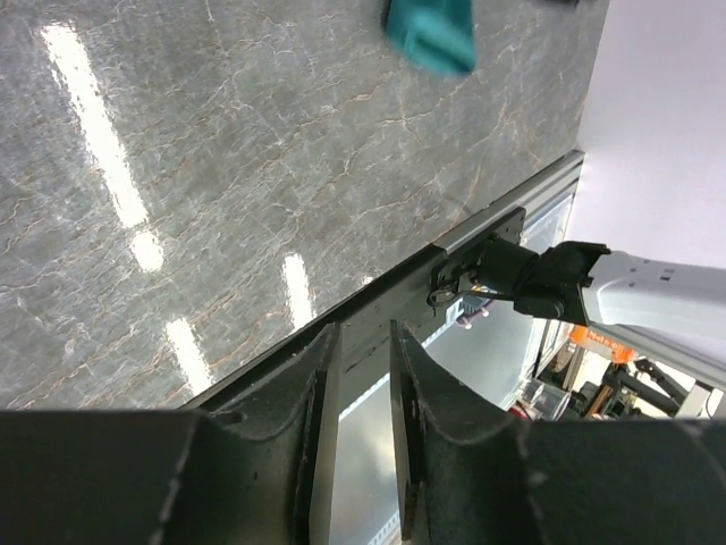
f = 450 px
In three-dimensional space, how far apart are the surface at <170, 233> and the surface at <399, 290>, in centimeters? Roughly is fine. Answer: 25
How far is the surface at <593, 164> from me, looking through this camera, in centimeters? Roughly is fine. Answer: 71
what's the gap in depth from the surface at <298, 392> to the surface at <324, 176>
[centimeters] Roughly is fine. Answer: 23
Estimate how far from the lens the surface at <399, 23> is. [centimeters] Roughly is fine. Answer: 30
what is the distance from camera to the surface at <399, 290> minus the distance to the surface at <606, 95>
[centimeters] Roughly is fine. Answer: -19
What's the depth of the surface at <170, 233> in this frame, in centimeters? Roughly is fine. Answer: 25
